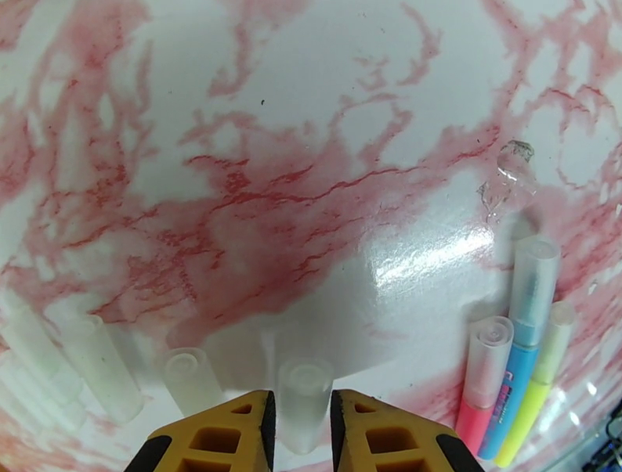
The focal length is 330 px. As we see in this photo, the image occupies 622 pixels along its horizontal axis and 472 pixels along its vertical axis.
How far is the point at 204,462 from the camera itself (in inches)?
2.11

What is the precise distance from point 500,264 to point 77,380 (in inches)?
5.97

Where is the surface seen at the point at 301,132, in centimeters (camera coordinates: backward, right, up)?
(-6.7, -0.2, 2.2)

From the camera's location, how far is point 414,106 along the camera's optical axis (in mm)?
67

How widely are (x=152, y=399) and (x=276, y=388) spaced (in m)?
0.046

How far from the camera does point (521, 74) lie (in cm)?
6.5

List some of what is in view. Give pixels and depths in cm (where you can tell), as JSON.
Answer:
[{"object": "table", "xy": [311, 115], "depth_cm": 6.6}, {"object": "clear cap", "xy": [305, 380]}]

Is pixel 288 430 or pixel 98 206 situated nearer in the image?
pixel 98 206

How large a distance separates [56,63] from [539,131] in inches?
4.99

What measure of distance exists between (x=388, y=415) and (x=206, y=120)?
8.0 centimetres

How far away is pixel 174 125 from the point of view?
0.207 feet

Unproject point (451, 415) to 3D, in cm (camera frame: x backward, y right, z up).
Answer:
(-11.9, 6.2, -7.8)

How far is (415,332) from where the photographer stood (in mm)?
94

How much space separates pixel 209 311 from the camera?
0.271ft

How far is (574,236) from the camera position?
8.8cm

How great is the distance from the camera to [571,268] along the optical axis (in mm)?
94

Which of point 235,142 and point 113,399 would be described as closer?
point 235,142
